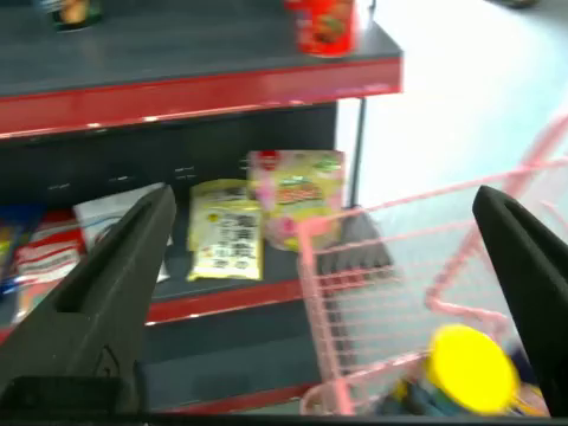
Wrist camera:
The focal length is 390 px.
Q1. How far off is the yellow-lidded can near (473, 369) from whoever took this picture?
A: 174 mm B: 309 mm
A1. B

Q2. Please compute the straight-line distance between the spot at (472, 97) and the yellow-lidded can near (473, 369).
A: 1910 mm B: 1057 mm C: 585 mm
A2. A

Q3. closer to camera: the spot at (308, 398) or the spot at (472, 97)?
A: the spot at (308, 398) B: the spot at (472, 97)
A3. A

